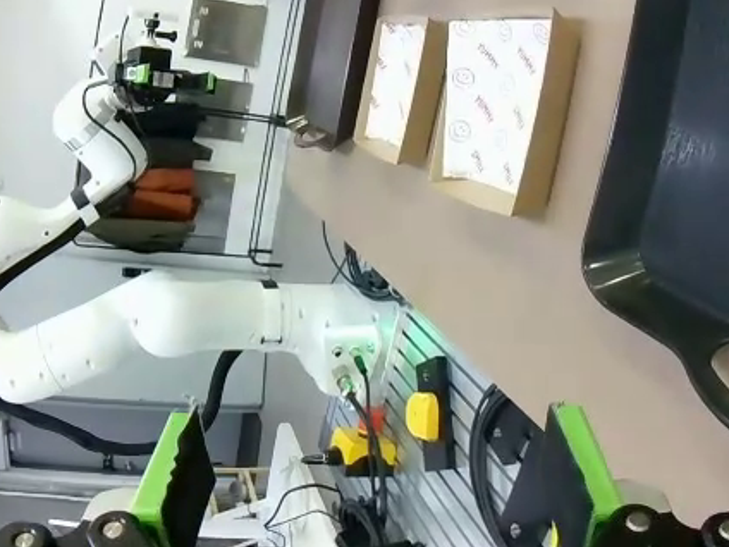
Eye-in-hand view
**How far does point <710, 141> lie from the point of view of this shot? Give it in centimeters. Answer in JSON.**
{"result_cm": 28.3}

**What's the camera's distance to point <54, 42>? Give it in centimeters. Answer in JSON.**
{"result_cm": 358.5}

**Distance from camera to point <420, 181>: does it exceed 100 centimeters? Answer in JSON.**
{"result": false}

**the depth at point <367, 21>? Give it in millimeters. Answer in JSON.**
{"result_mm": 730}

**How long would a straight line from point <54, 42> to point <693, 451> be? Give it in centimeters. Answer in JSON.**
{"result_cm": 429.9}

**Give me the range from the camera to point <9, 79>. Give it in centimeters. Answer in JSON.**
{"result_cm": 356.8}

